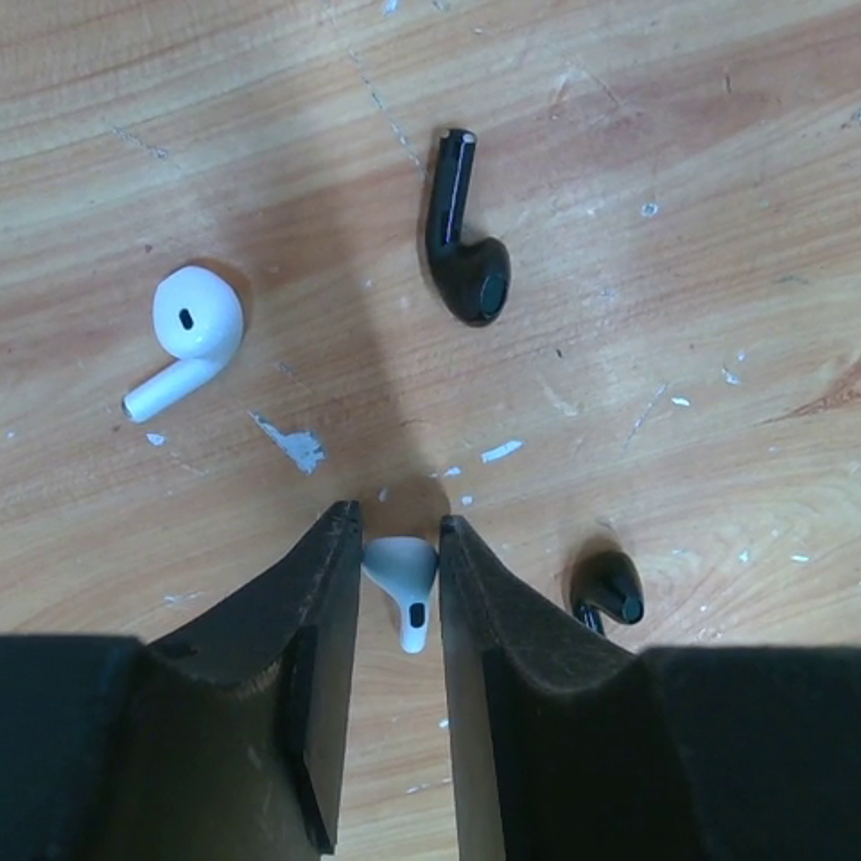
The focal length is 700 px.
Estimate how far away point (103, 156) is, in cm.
11.7
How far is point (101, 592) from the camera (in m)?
0.156
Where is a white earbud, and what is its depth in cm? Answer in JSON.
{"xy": [198, 314], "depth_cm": 11.9}
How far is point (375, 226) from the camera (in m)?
0.125
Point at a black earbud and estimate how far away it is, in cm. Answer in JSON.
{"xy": [472, 273], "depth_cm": 11.8}
